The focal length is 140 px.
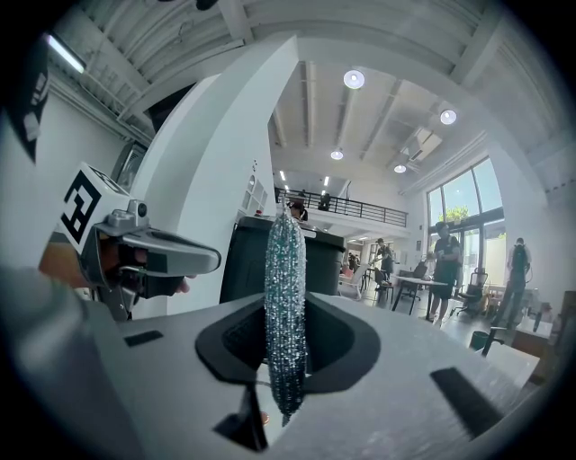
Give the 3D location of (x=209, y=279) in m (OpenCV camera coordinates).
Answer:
(-0.266, 0.181, 0.382)

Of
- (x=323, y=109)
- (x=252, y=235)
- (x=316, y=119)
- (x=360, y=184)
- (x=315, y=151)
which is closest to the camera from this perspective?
(x=252, y=235)

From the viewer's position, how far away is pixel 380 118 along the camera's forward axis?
347.6 centimetres

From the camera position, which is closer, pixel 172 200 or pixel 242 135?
pixel 172 200

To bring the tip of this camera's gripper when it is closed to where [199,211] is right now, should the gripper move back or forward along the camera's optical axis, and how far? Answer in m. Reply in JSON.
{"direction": "forward", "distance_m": 0.200}

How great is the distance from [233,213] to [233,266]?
0.779ft

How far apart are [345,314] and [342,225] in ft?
23.227

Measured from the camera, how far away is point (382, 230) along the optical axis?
6223 millimetres

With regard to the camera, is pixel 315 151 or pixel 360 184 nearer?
pixel 315 151

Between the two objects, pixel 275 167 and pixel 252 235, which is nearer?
pixel 252 235

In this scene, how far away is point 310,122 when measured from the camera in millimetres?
4762

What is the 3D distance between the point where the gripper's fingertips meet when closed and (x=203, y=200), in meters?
0.326

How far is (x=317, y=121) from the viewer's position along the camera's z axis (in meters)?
4.716

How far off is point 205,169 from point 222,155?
80 millimetres

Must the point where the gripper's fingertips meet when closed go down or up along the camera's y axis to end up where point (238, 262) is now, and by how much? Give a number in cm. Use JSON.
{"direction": "down", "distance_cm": 11.0}

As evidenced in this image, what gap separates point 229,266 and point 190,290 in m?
0.255

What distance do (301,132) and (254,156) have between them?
20.132 ft

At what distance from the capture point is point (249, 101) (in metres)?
0.374

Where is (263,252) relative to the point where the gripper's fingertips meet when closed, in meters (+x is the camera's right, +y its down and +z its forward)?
(-0.105, 0.063, 0.430)

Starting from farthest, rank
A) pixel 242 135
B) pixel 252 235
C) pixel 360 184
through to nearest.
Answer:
1. pixel 360 184
2. pixel 252 235
3. pixel 242 135

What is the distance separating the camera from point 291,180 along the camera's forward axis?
691.2 cm

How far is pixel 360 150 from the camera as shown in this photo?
5188 mm

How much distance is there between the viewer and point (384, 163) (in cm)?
525.5

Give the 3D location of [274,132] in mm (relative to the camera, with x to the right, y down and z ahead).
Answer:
(-717, -4181, 5387)

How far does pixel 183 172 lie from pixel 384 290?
15.078ft

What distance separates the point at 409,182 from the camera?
5384 mm

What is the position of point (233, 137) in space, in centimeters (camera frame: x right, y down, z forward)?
(-18.1, -27.5, 36.5)
